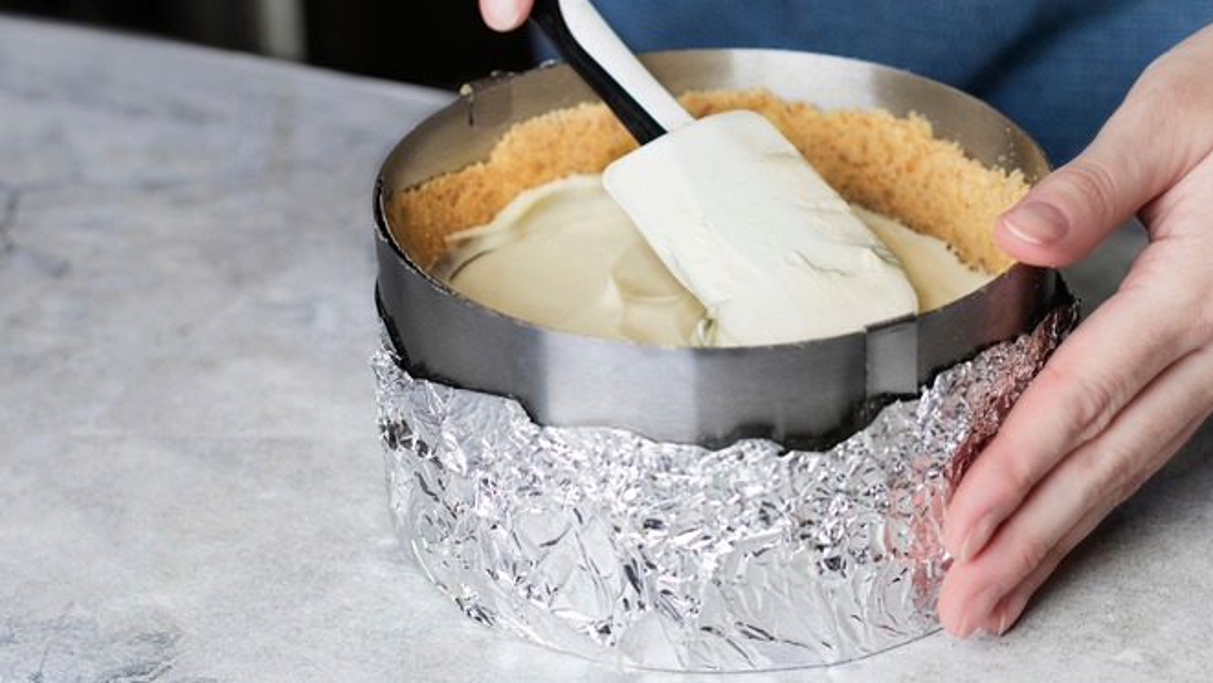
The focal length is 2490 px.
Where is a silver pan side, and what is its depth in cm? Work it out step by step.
Pixel: (700, 375)
Edges: (380, 292), (1052, 270)
Span in pixels = √((1052 - 380)² + (292 - 270)²) = 672 px
Actual span ≈ 17.0 cm
Distance from the camera = focal length × actual span / span in pixels = 2490 × 17.0 / 672 = 63.0 cm
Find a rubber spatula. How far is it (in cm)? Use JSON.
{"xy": [727, 199], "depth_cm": 68.8}
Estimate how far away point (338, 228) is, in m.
0.884
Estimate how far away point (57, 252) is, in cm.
85.8
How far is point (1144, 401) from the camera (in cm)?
66.4
